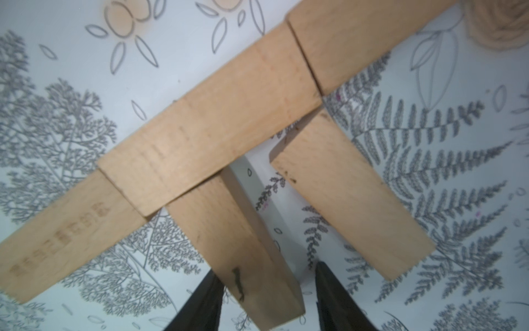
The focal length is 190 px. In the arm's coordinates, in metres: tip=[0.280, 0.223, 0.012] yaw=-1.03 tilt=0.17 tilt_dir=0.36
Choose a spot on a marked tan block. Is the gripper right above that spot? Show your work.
Marked tan block: at (320, 162)
Going straight down, the gripper lands at: (268, 272)
Gap right in the image ≈ 0.018 m
Gap up in the image ≈ 0.058 m
Image right, in the arm's axes = (cos(yaw), sin(yaw)) = (cos(-1.03), sin(-1.03)) = (0.515, -0.857)
Image up, in the arm's axes = (-sin(yaw), cos(yaw)) = (0.857, 0.515)
Move = gap right × image right + gap up × image up = 0.018 × (0.515, -0.857) + 0.058 × (0.857, 0.515) = (0.059, 0.014) m
Goal = tip + move = (0.280, 0.223) + (0.059, 0.014) = (0.339, 0.237) m
Length of the move = √(0.059² + 0.014²) = 0.061 m
Lined up (within 0.02 m)? 0.061 ≥ 0.02, so no
